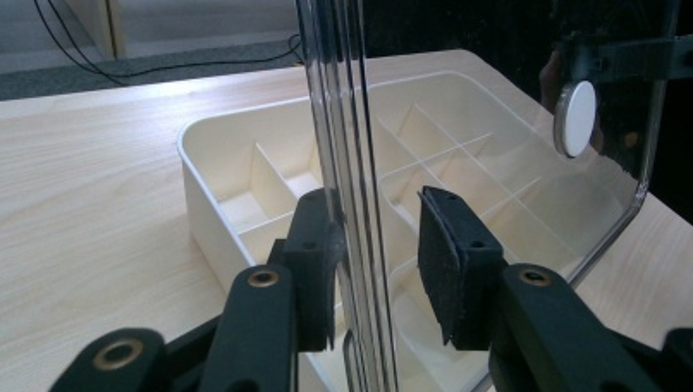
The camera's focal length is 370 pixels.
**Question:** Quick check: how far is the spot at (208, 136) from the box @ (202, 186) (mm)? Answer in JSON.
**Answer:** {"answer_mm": 48}

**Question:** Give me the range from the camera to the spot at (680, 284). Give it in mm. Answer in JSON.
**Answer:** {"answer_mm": 390}

